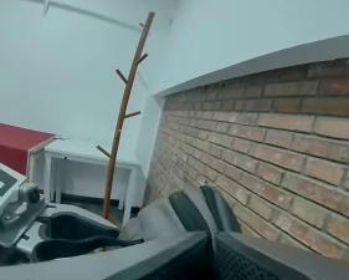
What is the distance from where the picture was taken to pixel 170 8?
81.28 inches

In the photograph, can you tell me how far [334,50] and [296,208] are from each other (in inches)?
16.94

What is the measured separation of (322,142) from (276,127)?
18.1 cm

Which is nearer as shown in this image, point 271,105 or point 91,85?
point 271,105

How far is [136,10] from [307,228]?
2.486 m

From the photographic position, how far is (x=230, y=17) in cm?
74.2

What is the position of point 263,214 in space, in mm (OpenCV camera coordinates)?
(285, 247, 542)

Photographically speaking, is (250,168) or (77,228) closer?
(77,228)

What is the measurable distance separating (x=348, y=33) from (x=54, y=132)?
2.357 meters

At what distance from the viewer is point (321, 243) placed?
33.8 cm

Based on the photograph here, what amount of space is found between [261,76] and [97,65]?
1842 millimetres

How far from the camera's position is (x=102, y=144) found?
209.0 cm

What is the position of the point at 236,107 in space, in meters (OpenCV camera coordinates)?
(0.275, -0.148, 0.808)

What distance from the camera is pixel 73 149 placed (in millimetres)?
1619

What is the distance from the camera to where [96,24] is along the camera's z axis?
1901 mm

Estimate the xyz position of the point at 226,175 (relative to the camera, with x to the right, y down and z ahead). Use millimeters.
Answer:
(222, 152, 783)

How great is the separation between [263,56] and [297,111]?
19.9 centimetres

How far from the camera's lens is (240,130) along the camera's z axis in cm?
75.4

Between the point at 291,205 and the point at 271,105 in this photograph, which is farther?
the point at 271,105

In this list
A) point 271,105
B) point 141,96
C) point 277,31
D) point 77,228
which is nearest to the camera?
point 77,228

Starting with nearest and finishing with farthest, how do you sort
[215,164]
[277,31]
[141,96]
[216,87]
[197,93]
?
[277,31] < [215,164] < [216,87] < [197,93] < [141,96]

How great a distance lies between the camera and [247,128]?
2.320 ft

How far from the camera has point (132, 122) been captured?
2.116 metres
